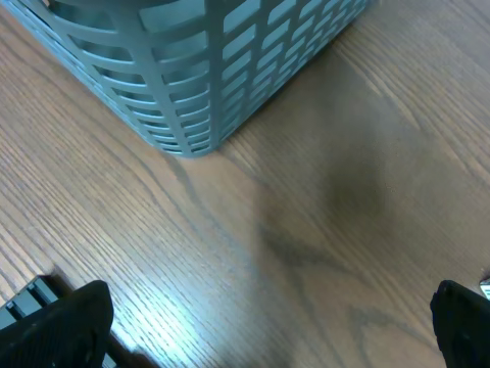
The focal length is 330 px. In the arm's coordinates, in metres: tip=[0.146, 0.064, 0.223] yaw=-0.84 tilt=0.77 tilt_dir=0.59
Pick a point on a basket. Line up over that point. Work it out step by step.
Basket: at (182, 61)
Where the gripper would land: (235, 293)
Error right in the image ≈ -0.038 m
Error up in the image ≈ 0.113 m
Image right, in the arm's axes = (cos(yaw), sin(yaw)) = (cos(-0.84), sin(-0.84)) = (0.667, -0.745)
Image up, in the arm's axes = (-sin(yaw), cos(yaw)) = (0.745, 0.667)
Move = error right × image right + error up × image up = -0.038 × (0.667, -0.745) + 0.113 × (0.745, 0.667) = (0.059, 0.104) m
Target = tip + move = (0.146, 0.064) + (0.059, 0.104) = (0.205, 0.168) m
Length of the move = √(0.059² + 0.104²) = 0.120 m
Already lined up (within 0.02 m)? 0.120 ≥ 0.02, so no
